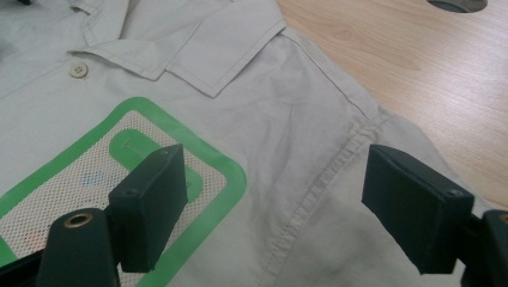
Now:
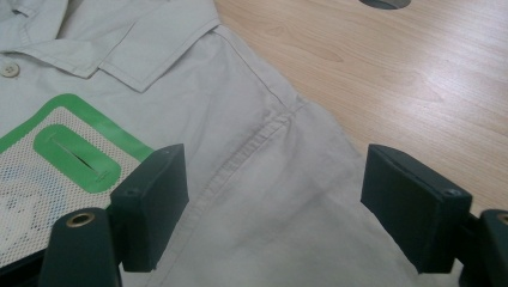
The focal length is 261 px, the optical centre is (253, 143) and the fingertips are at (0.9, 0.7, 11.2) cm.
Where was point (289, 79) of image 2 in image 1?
[366, 88]
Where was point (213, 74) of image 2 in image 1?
[288, 81]
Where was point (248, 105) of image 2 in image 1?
[333, 117]
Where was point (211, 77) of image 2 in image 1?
[286, 83]
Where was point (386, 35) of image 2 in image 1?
[464, 41]
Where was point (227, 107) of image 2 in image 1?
[312, 118]
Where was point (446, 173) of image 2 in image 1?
out of view
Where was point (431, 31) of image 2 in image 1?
out of view
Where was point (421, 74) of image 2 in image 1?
out of view
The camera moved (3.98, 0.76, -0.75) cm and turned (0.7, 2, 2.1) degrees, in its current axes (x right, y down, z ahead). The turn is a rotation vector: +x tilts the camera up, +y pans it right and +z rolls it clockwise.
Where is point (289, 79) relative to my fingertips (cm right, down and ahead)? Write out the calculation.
Match in image 1: (366, 88)
Lens distortion: small
Without the rotation = (366, 88) rotated by (-0.7, -2, -2.1) degrees = (353, 88)
Parallax in x = 353 − 289 = 64 px
Pixels from centre = 353 − 253 = 100 px
Depth = (focal length × move right − pixels from centre × move ahead) ÷ parallax = (261 × 3.98 − 100 × (-0.75)) ÷ 64 = (1038.78 − (-75)) ÷ 64 = 1113.78 ÷ 64 = 17.4 cm
Right of the camera = (x − centre x) × depth ÷ focal length = (289 − 253) × 17.4 ÷ 261 = 2.4 cm
Down from the camera = (y − centre y) × depth ÷ focal length = (79 − 143) × 17.4 ÷ 261 = -4.3 cm
From the fingertips = (right, down, depth) − fingertips = (2.4, -4.3, 17.4) − (0.9, 0.7, 11.2) = (1.5, -5.0, 6.2) cm
Between the fingers? no
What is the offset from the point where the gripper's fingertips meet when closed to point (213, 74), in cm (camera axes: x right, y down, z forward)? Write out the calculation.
Match in image 1: (288, 81)
Lens distortion: small
Without the rotation = (288, 81) rotated by (-0.7, -2, -2.1) degrees = (276, 84)
Parallax in x = 276 − 213 = 63 px
Pixels from centre = 276 − 253 = 23 px
Depth = (focal length × move right − pixels from centre × move ahead) ÷ parallax = (261 × 3.98 − 23 × (-0.75)) ÷ 63 = (1038.78 − (-17.25)) ÷ 63 = 1056.03 ÷ 63 = 16.8 cm
Right of the camera = (x − centre x) × depth ÷ focal length = (213 − 253) × 16.8 ÷ 261 = -2.6 cm
Down from the camera = (y − centre y) × depth ÷ focal length = (74 − 143) × 16.8 ÷ 261 = -4.4 cm
From the fingertips = (right, down, depth) − fingertips = (-2.6, -4.4, 16.8) − (0.9, 0.7, 11.2) = (-3.5, -5.1, 5.6) cm
Between the fingers? no
